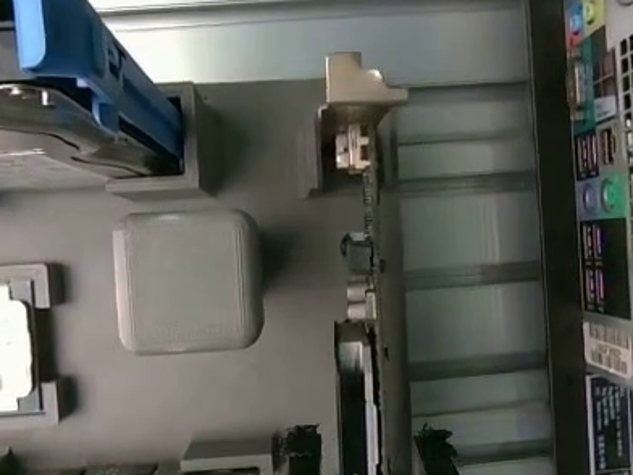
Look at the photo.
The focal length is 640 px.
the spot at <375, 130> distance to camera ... 19.0 cm
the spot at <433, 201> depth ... 27.4 cm
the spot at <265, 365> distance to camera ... 26.8 cm
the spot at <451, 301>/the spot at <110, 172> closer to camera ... the spot at <110, 172>
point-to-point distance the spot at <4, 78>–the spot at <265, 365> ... 17.5 cm
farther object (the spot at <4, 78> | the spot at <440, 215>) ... the spot at <440, 215>
